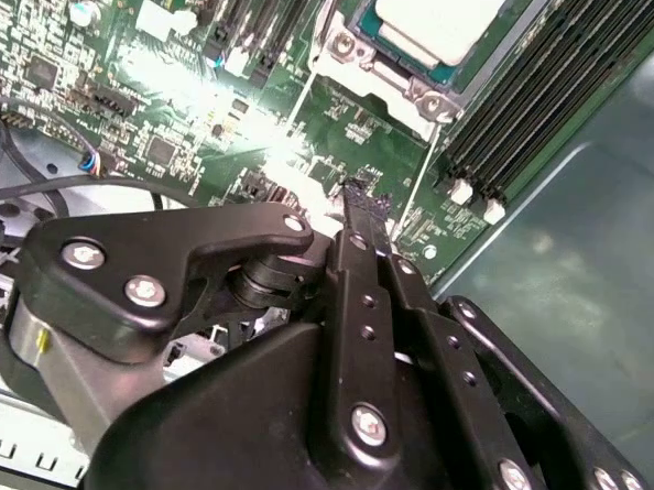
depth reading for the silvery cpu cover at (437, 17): 171 millimeters.
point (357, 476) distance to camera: 58 millimeters.
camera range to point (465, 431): 72 millimeters.
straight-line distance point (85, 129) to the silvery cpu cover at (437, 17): 164 millimeters.
